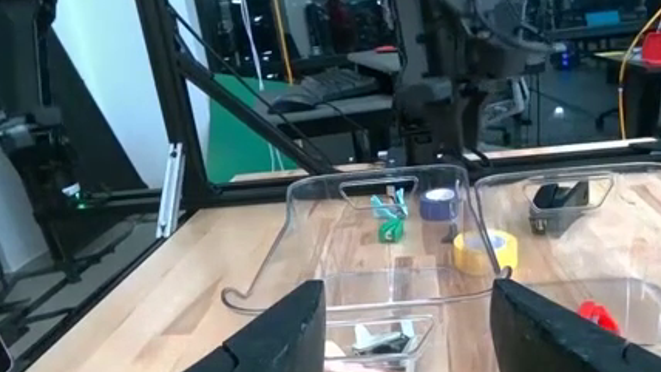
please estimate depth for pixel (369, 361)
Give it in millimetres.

About 330 millimetres from the camera.

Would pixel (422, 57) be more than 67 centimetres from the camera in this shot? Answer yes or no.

No.

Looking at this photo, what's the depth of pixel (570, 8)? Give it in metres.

Maybe 3.668 metres.

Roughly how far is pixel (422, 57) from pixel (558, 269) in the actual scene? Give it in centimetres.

I'd say 24.9 centimetres.

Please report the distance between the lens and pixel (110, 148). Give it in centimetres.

Around 334.9 centimetres.

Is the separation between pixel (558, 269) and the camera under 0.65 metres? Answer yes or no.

Yes.

